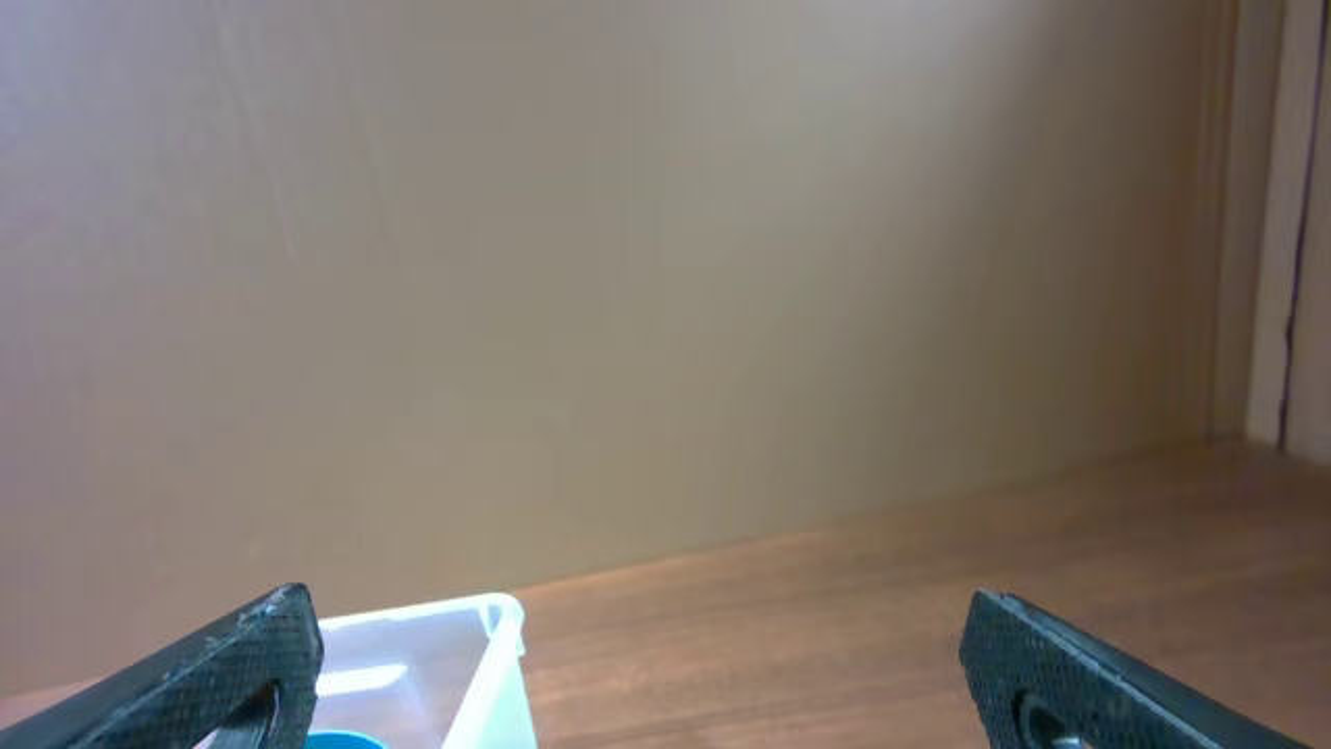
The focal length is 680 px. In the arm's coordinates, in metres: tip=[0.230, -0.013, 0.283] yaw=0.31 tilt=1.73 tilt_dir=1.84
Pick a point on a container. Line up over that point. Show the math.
Container: at (423, 689)
Where the gripper would land: below the picture
Error right in the picture ≈ -0.213 m
Error up in the picture ≈ 0.295 m
Picture right, in the arm's axes = (cos(yaw), sin(yaw)) = (cos(0.31), sin(0.31)) = (0.952, 0.305)
Picture up, in the arm's axes = (-sin(yaw), cos(yaw)) = (-0.305, 0.952)
Move = error right * picture right + error up * picture up = -0.213 * (0.952, 0.305) + 0.295 * (-0.305, 0.952) = (-0.293, 0.216) m
New position = tip + move = (0.230, -0.013) + (-0.293, 0.216) = (-0.063, 0.203) m
Distance to move = sqrt((-0.293)^2 + 0.216^2) = 0.364 m
Lined up to begin with (within 0.02 m)? 0.364 >= 0.02, so no
